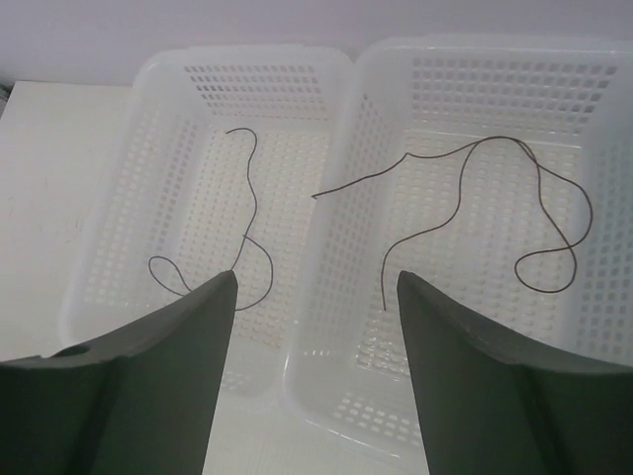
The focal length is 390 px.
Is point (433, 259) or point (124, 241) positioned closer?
point (433, 259)

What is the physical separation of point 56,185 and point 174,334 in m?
0.65

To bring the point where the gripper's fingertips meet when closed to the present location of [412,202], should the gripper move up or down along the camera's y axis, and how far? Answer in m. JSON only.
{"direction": "up", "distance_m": 0.061}

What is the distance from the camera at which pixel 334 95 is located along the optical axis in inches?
16.25

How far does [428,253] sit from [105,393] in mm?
370

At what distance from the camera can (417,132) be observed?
0.43 metres

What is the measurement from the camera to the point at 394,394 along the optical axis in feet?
1.22

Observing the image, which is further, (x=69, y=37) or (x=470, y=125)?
(x=69, y=37)

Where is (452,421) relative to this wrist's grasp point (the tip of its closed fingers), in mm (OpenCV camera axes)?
(34, 25, -57)

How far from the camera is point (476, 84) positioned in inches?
14.29

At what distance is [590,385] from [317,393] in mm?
308

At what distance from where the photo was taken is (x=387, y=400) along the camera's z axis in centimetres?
35.8

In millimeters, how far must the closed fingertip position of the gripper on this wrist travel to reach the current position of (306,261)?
182

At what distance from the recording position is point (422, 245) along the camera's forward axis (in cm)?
40.3

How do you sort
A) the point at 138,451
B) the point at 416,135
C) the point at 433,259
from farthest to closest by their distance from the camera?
the point at 416,135
the point at 433,259
the point at 138,451

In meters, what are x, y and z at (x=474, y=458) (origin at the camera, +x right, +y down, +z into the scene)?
(0.033, 0.045, 0.080)

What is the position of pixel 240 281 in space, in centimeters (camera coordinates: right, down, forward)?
(-9.1, 4.6, 45.9)

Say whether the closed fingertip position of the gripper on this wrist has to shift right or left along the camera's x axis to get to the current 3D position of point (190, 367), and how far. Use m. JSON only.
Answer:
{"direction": "left", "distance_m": 0.032}

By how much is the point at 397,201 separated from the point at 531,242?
138mm

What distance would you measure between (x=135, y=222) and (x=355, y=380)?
31.1cm

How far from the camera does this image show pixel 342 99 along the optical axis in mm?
361

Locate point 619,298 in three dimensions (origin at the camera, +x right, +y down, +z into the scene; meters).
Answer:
(0.238, 0.044, 0.300)

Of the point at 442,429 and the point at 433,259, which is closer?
the point at 442,429

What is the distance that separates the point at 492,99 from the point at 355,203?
0.549ft

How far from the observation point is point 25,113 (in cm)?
67.1

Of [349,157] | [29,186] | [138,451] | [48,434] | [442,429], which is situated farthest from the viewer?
[29,186]

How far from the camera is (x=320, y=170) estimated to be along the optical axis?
461 mm
